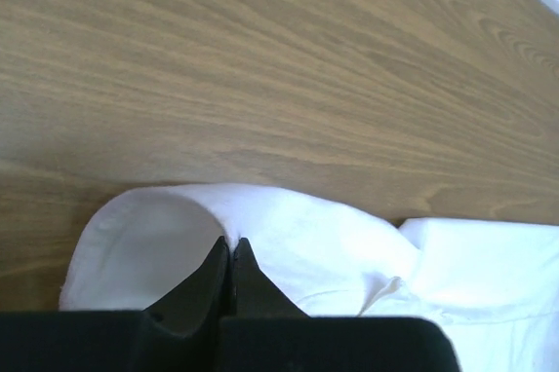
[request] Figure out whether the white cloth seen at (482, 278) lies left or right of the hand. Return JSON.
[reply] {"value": "right"}
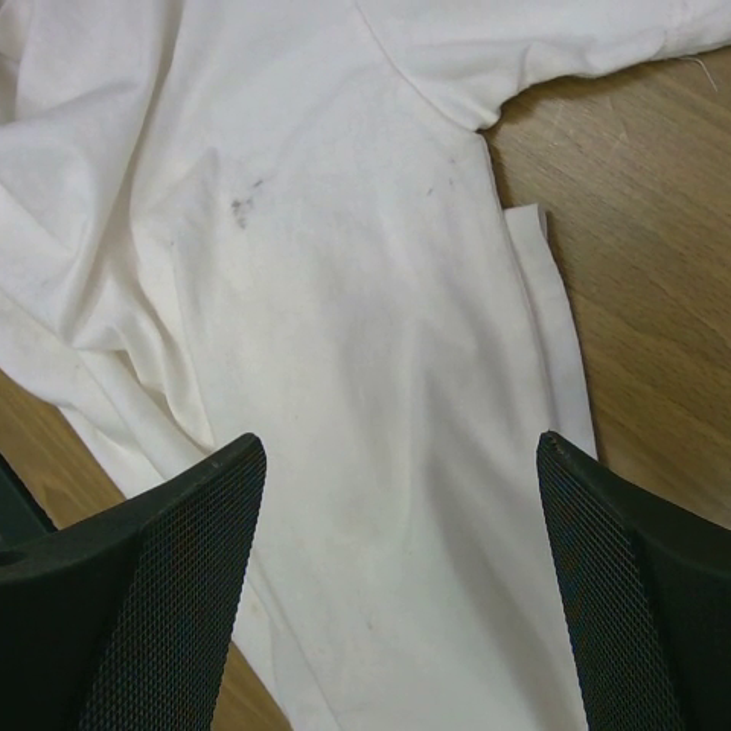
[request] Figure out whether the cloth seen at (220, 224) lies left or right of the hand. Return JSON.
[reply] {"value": "left"}
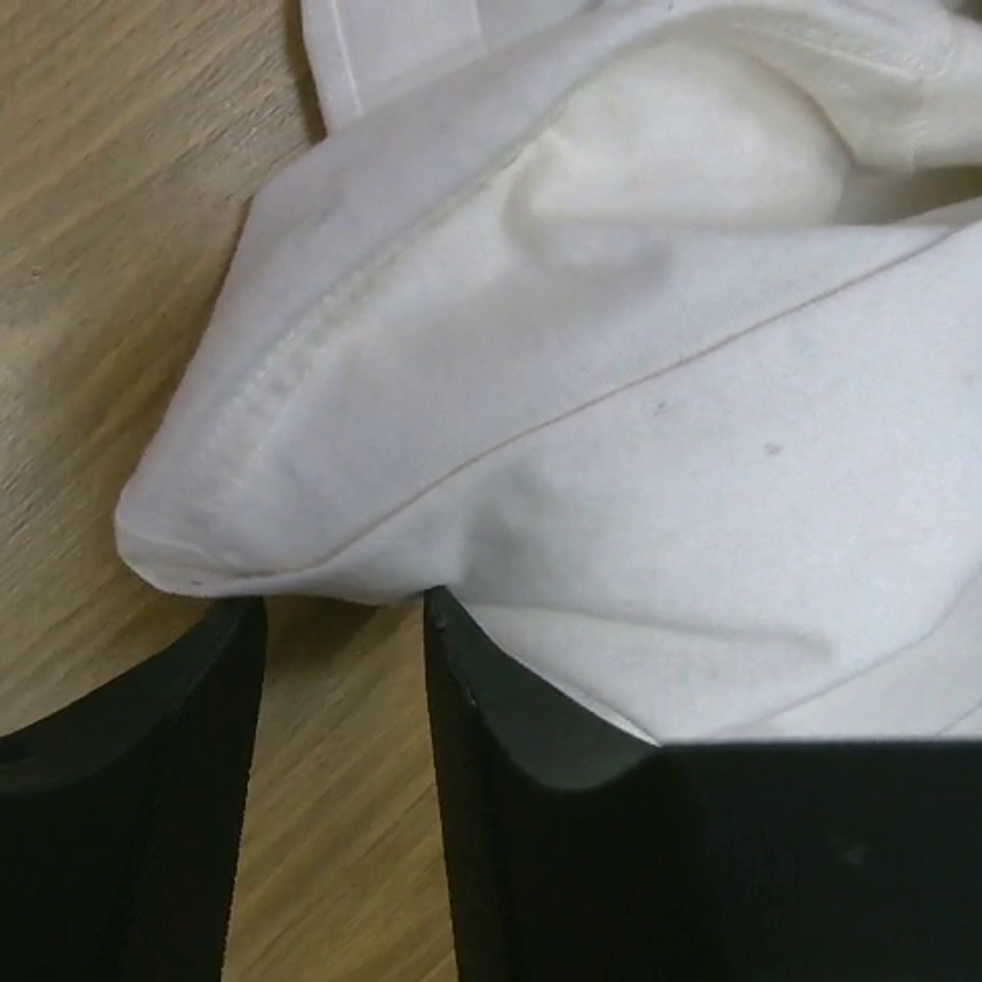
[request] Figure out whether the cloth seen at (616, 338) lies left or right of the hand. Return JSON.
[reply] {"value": "right"}
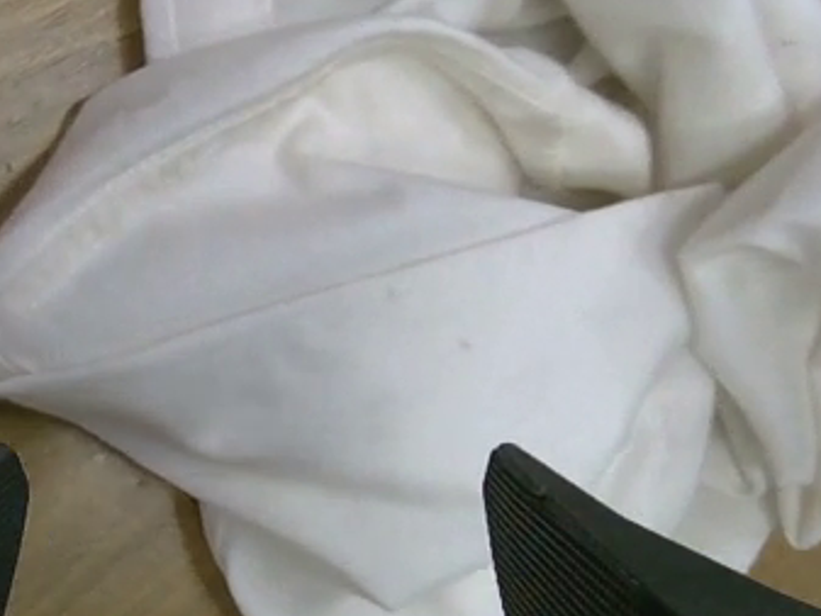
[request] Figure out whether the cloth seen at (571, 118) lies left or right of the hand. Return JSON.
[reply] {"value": "right"}
